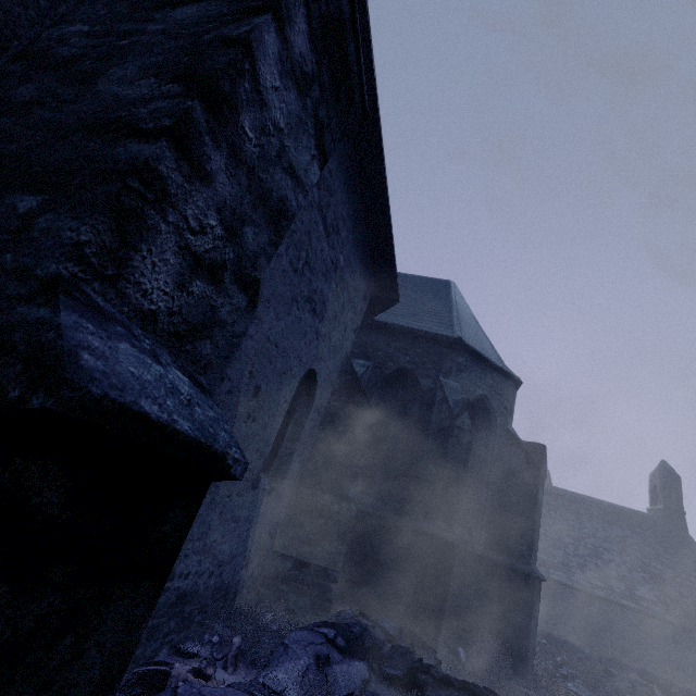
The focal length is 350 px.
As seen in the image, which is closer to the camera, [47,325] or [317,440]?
[47,325]

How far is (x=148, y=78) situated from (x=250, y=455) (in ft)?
14.5

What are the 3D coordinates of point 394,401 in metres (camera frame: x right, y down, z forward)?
(1.35, 1.57, 10.17)

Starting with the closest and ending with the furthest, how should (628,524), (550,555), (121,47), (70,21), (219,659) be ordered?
(121,47) → (70,21) → (219,659) → (550,555) → (628,524)

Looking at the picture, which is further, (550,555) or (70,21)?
(550,555)

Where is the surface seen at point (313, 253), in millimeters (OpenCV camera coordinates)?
(-521, -1431, 5293)

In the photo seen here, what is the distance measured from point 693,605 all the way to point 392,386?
2141cm

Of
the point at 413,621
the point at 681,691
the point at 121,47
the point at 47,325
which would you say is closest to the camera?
the point at 47,325

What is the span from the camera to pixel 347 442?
7.13 metres

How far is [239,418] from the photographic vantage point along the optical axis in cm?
432

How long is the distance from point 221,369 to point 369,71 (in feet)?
14.3

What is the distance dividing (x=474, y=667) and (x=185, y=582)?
21.3ft

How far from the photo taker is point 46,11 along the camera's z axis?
1.52 metres

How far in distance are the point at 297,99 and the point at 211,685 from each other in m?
4.90

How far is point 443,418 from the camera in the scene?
859cm

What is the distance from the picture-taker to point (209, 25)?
1.19 meters

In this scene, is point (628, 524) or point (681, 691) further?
point (628, 524)

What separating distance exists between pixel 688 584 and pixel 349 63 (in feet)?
95.7

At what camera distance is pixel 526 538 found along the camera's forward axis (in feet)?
28.6

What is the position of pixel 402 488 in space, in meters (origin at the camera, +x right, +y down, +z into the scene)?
(1.38, 3.54, 8.76)

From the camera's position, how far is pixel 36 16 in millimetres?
1496

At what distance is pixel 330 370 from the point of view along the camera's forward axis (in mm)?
7090

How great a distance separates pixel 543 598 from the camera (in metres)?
18.1
